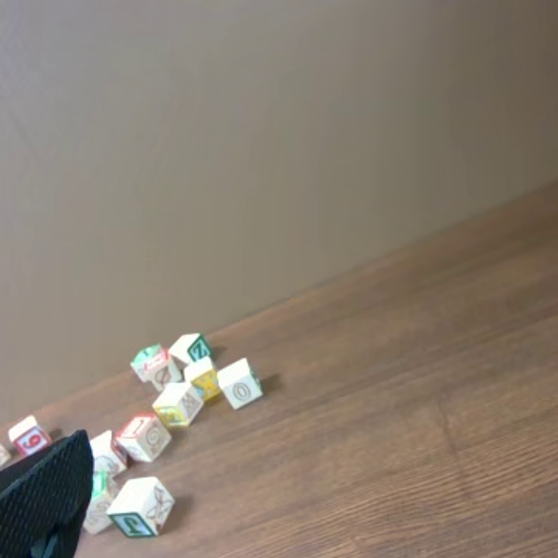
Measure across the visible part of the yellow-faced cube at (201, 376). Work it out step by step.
Real size: about 3.9 cm
Edges: (194, 361), (211, 396)
Size in pixels = sqrt((211 - 194)^2 + (396 - 361)^2) = 39 px
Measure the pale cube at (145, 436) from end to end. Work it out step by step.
Real size: about 3.8 cm
Edges: (128, 454), (160, 422)
Size in pixels = sqrt((160 - 128)^2 + (454 - 422)^2) = 45 px
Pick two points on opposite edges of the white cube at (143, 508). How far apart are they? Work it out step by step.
Real size: about 4.0 cm
Edges: (119, 492), (163, 522)
Size in pixels = sqrt((163 - 119)^2 + (522 - 492)^2) = 53 px
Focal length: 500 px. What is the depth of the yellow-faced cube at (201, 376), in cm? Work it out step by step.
Distance = focal length * real size / size in pixels = 500 * 3.9 / 39 = 50.0 cm
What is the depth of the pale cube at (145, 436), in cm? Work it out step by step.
Distance = focal length * real size / size in pixels = 500 * 3.8 / 45 = 42.2 cm
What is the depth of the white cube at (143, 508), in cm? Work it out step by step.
Distance = focal length * real size / size in pixels = 500 * 4.0 / 53 = 37.7 cm
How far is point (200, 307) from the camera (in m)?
0.640
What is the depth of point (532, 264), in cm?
47.6
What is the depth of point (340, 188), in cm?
59.9
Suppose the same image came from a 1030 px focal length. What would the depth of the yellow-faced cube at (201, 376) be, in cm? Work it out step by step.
Distance = focal length * real size / size in pixels = 1030 * 3.9 / 39 = 103.0 cm
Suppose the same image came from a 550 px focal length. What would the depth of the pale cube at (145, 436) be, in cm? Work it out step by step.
Distance = focal length * real size / size in pixels = 550 * 3.8 / 45 = 46.4 cm
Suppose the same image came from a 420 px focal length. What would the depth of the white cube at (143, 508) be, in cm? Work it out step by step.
Distance = focal length * real size / size in pixels = 420 * 4.0 / 53 = 31.7 cm
